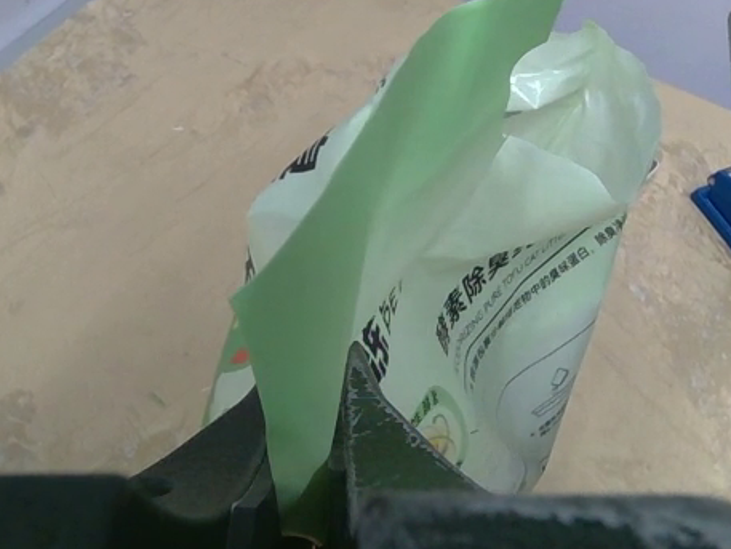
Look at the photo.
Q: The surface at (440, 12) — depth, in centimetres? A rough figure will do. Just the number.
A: 63
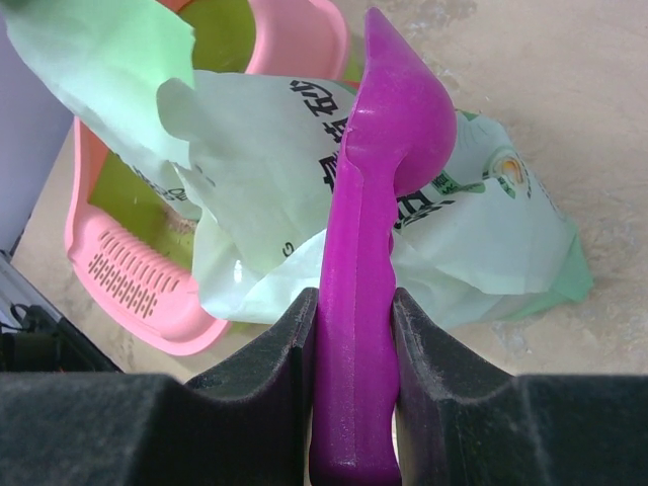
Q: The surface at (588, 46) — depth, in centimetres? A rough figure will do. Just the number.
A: 35
